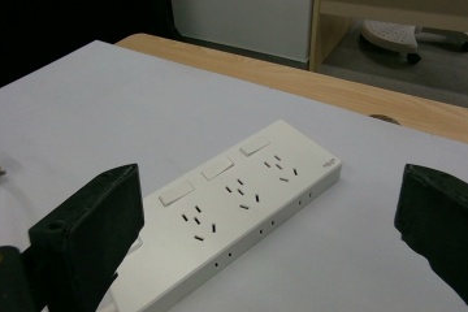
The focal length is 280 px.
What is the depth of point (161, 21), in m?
1.468
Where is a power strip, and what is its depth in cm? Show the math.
Position in the image: (241, 195)
Opposite edges: (110, 290), (307, 138)
Apparent size = √((307 - 110)² + (290 - 138)²) = 249 px
True size ≈ 21.0 cm
Depth = focal length × true size / apparent size = 280 × 21.0 / 249 = 23.6 cm
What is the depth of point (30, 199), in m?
0.291
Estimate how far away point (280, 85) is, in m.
0.436
